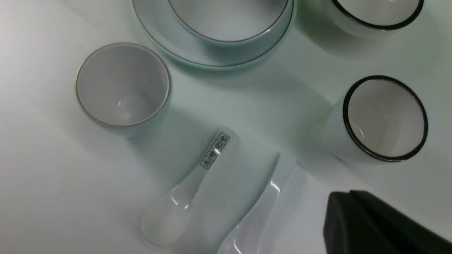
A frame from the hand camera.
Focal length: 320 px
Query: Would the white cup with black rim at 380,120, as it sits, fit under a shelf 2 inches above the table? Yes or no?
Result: no
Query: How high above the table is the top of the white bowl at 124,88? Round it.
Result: The top of the white bowl at 124,88 is 3 inches above the table.
